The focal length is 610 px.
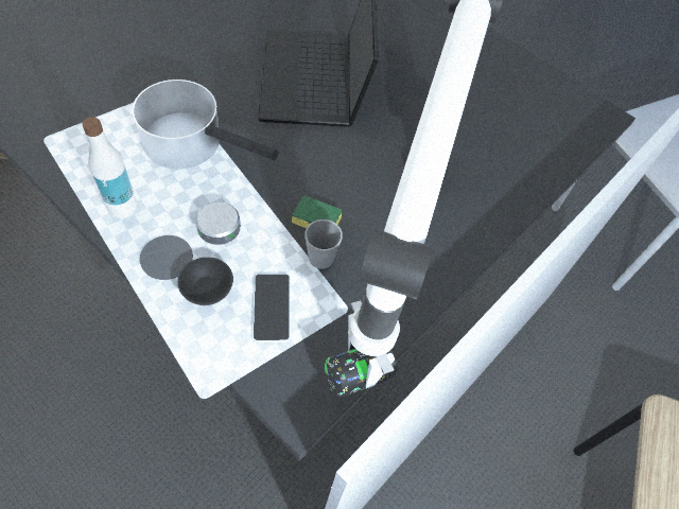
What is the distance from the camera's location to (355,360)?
95.3cm

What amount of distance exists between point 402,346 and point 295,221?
0.33 metres

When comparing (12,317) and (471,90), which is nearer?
(471,90)

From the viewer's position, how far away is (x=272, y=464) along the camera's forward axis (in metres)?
1.77

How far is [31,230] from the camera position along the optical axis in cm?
212.6

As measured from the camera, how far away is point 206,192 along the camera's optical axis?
1.26m

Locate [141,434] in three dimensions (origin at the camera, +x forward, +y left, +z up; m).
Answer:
(1.784, 0.582, -0.529)

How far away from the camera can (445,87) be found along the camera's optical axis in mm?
822

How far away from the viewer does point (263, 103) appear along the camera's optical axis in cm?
139.2

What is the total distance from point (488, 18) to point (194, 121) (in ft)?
2.34

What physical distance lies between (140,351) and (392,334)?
4.233 ft

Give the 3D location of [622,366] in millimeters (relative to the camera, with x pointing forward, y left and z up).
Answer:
(2022, -943, -373)

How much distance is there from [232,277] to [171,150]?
1.033 ft

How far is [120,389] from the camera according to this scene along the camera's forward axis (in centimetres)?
185.0

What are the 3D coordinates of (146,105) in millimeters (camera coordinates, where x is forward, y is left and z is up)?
(1296, 412, 319)

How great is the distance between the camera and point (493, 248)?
1239 millimetres

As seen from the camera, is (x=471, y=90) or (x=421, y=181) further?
(x=471, y=90)

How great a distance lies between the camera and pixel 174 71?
144.2 centimetres

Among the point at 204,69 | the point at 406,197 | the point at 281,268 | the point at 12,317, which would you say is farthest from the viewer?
the point at 12,317

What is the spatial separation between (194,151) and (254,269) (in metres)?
0.29

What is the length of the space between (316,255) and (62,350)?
1.17 meters

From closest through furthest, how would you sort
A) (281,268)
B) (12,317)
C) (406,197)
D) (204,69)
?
1. (406,197)
2. (281,268)
3. (204,69)
4. (12,317)
